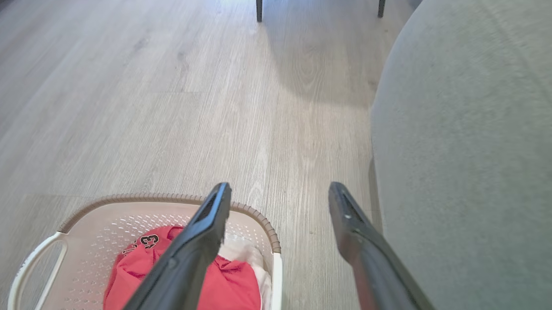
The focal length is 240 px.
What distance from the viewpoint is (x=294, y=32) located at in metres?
0.756

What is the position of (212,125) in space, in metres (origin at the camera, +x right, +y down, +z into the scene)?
(-0.151, -0.070, 0.584)

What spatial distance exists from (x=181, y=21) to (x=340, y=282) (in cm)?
93.8

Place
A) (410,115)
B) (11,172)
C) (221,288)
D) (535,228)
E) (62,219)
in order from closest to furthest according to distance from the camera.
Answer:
(535,228), (410,115), (221,288), (62,219), (11,172)

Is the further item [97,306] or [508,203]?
[97,306]

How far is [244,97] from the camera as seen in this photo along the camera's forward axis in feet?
2.055

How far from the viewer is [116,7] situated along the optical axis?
0.969 m

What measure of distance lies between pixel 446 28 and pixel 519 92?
10.4 centimetres

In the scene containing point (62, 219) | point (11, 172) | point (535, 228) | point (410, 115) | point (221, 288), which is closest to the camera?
point (535, 228)

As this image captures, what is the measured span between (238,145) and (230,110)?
0.108 meters

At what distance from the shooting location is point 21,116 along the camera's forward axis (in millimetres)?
679

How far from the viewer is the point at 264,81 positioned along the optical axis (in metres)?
0.650

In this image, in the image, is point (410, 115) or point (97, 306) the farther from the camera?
point (97, 306)

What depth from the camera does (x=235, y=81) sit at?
0.662m

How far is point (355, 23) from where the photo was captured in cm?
75.4

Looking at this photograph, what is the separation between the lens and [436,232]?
203 mm

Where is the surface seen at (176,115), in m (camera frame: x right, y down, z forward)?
(-0.251, -0.100, 0.615)

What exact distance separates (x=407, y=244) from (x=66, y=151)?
73.9 centimetres

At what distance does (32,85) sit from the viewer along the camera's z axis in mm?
752

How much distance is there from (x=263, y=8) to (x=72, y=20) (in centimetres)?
78.9

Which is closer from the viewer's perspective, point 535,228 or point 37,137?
point 535,228

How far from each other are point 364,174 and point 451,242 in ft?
0.981

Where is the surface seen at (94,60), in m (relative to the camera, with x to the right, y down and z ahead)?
(-0.594, -0.310, 0.783)
